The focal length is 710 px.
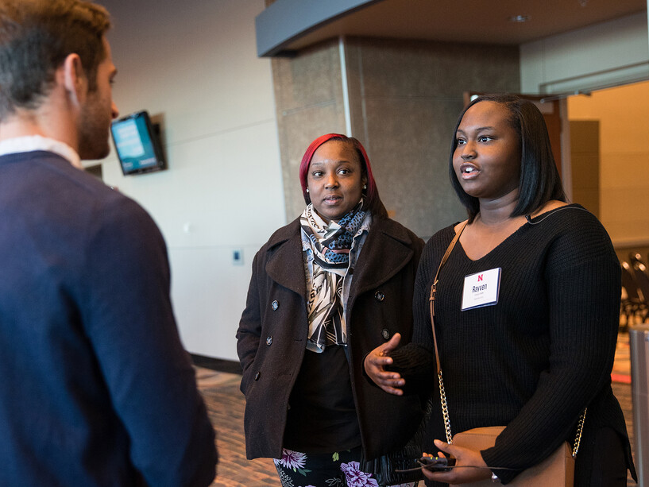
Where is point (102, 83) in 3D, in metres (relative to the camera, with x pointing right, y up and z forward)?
(-0.35, 0.25, 1.10)

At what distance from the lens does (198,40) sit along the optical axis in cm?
723

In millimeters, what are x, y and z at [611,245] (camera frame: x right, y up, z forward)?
(609, -3, 1541)

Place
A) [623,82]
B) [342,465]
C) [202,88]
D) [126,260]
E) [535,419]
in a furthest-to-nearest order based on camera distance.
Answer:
[202,88], [623,82], [342,465], [535,419], [126,260]

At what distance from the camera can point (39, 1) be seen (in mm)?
1009

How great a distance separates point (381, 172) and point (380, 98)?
2.03ft

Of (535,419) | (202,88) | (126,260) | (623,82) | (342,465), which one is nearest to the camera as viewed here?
(126,260)

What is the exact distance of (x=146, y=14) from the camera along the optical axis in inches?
311

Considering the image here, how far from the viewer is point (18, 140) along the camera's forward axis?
1027 millimetres

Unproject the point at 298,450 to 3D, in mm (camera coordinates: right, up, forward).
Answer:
(-80, -628, 2141)

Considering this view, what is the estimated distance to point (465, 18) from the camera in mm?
5639

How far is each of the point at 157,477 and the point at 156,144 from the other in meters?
7.17

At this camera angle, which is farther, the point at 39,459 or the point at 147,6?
the point at 147,6

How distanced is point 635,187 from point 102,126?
11.2 meters

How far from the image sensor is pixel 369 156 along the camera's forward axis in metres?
5.98

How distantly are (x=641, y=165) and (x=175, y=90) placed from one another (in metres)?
7.35

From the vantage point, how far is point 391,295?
222cm

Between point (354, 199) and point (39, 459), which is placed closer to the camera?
point (39, 459)

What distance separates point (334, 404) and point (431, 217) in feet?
14.4

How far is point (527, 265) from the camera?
5.10 ft

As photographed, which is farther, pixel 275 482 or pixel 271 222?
pixel 271 222

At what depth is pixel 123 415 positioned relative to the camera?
0.96 m

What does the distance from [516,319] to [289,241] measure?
3.26 ft
